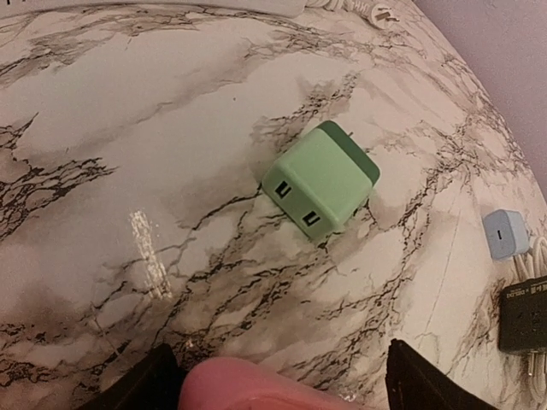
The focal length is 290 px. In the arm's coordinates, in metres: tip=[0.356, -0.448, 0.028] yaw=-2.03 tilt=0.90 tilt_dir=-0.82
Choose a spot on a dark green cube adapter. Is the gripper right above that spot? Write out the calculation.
Dark green cube adapter: at (320, 181)
Where the gripper would land: (262, 356)
Gap right in the picture ≈ 0.017 m
Gap up in the picture ≈ 0.072 m
Picture right, in the arm's axes = (cos(yaw), sin(yaw)) = (cos(-2.03), sin(-2.03)) = (-0.443, -0.896)
Picture up, in the arm's axes = (-sin(yaw), cos(yaw)) = (0.896, -0.443)
Move = gap right × picture right + gap up × picture up = 0.017 × (-0.443, -0.896) + 0.072 × (0.896, -0.443) = (0.057, -0.047) m
Target = tip + move = (0.356, -0.448) + (0.057, -0.047) = (0.413, -0.495) m
Distance to move = √(0.057² + (-0.047)²) = 0.074 m
Lined up (within 0.02 m)? 0.074 ≥ 0.02, so no
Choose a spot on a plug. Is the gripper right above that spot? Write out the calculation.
Plug: at (504, 225)
Where the gripper would land: (262, 356)
Gap right in the picture ≈ 0.208 m
Gap up in the picture ≈ 0.074 m
Picture right, in the arm's axes = (cos(yaw), sin(yaw)) = (cos(-2.03), sin(-2.03)) = (-0.443, -0.896)
Picture up, in the arm's axes = (-sin(yaw), cos(yaw)) = (0.896, -0.443)
Move = gap right × picture right + gap up × picture up = 0.208 × (-0.443, -0.896) + 0.074 × (0.896, -0.443) = (-0.026, -0.219) m
Target = tip + move = (0.356, -0.448) + (-0.026, -0.219) = (0.330, -0.667) m
Distance to move = √((-0.026)² + (-0.219)²) = 0.221 m
Lined up (within 0.02 m)? 0.221 ≥ 0.02, so no
